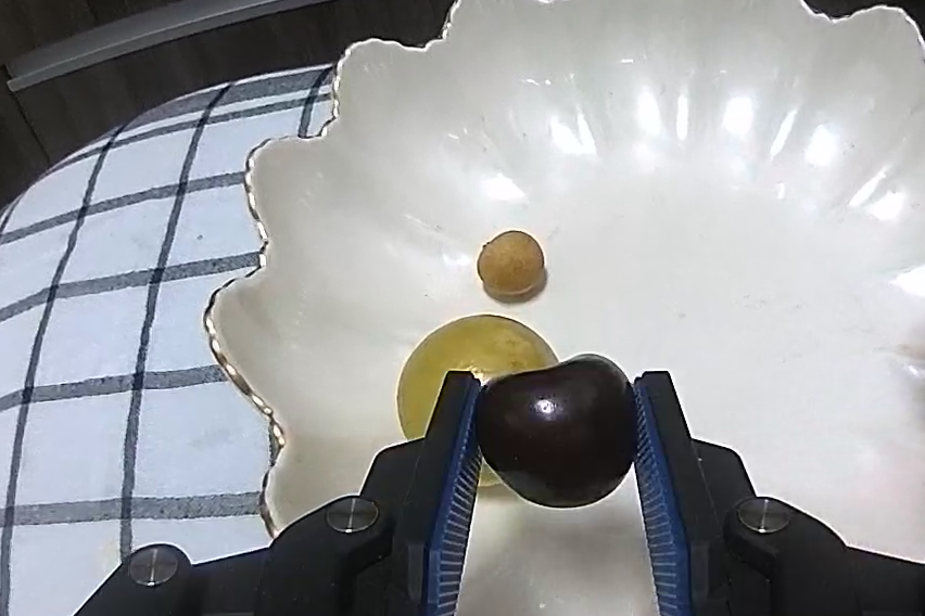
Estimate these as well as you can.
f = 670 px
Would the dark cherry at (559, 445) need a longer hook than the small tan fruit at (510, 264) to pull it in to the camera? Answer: no
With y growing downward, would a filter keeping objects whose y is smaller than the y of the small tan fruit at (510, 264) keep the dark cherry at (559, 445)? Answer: no
